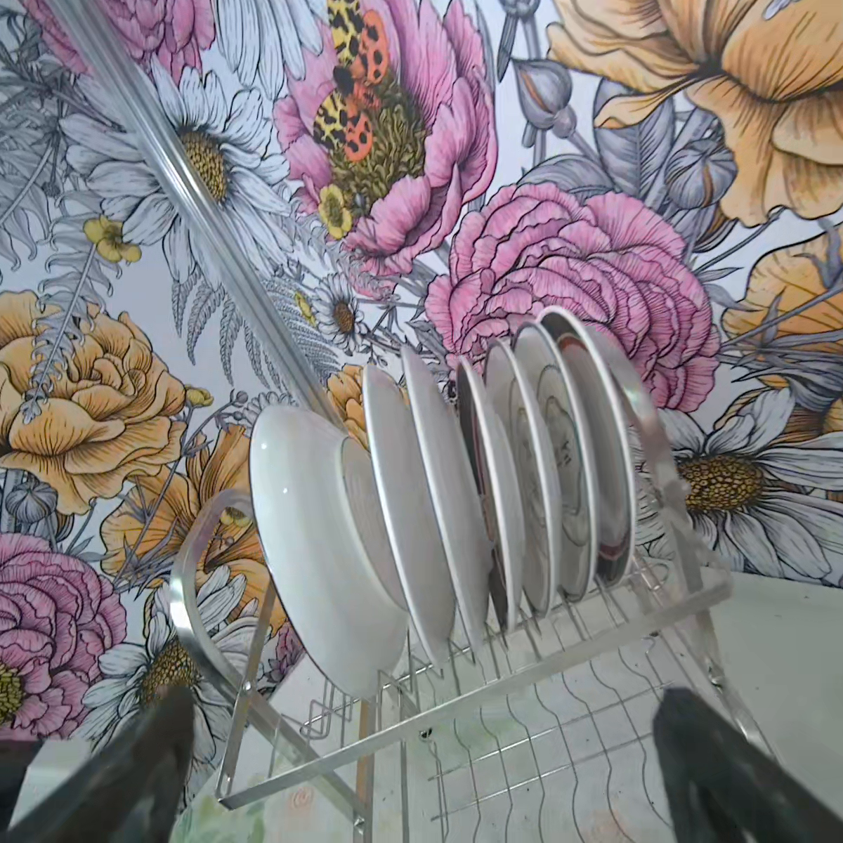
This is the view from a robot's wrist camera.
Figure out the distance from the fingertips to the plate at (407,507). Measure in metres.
0.154 metres

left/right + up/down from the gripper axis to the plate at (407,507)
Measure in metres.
left 0.006 metres, then down 0.050 metres

